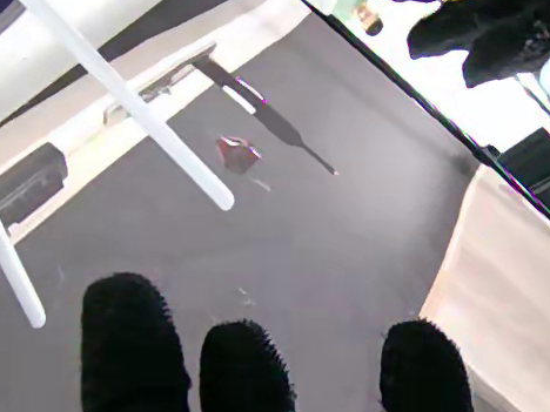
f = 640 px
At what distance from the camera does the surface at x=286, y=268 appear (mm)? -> 843
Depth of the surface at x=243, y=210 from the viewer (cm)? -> 85.9
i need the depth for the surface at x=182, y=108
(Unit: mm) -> 907
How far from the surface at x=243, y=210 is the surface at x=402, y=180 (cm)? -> 32.8
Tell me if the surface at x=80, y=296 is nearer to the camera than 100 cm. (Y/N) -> Y.
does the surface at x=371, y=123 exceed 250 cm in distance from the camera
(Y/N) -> N.
